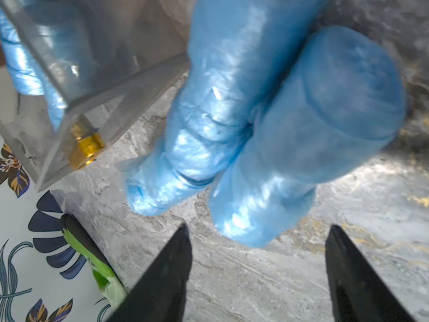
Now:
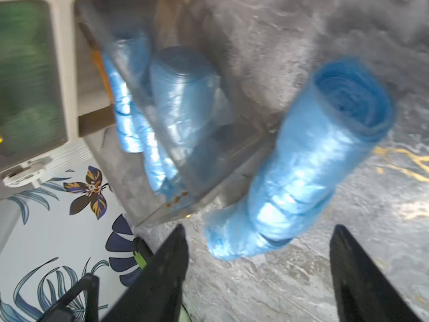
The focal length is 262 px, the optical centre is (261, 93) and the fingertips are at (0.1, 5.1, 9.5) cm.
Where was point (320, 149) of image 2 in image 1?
[234, 33]
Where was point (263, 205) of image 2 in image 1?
[179, 134]
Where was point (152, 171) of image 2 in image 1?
[56, 116]
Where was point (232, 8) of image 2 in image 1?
out of view
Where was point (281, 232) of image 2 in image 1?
[201, 166]
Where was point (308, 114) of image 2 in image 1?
out of view
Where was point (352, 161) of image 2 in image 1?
[269, 44]
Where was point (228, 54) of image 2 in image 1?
out of view
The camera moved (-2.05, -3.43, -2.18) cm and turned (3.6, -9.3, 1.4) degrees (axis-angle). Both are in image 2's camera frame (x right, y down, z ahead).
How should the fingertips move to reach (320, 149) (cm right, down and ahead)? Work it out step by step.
Match in image 1: (234, 33)
Lens distortion: small
Without the rotation = (234, 33) rotated by (-3.6, 9.3, -1.4) degrees = (275, 50)
Disparity in y = 50 - 149 = -99 px
Pixels from centre = 50 - 93 = -43 px
Depth = (focal length * move down - pixels from centre * move ahead) / disparity = (262 * (-3.43) - (-43) * (-2.18)) / (-99) = (-898.66 - 93.74) / (-99) = -992.4 / (-99) = 10.0 cm
Right of the camera = (x - centre x) * depth / focal length = (320 - 261) * 10.0 / 262 = 2.3 cm
Down from the camera = (y - centre y) * depth / focal length = (149 - 93) * 10.0 / 262 = 2.1 cm
From the fingertips = (right, down, depth) - fingertips = (2.3, 2.1, 10.0) - (0.1, 5.1, 9.5) = (2.2, -3.0, 0.5) cm
Would the fingertips close on that exact spot? no
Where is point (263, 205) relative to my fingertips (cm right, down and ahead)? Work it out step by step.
Match in image 1: (179, 134)
Lens distortion: small, but non-square pixels can throw off triangulation
Estimated depth ≈ 14.6 cm
Right of the camera ≈ 0.2 cm
Down from the camera ≈ 5.8 cm
From the fingertips = (right, down, depth) - fingertips = (0.2, 5.8, 14.6) - (0.1, 5.1, 9.5) = (0.1, 0.7, 5.1) cm
Would the fingertips close on that exact spot? no
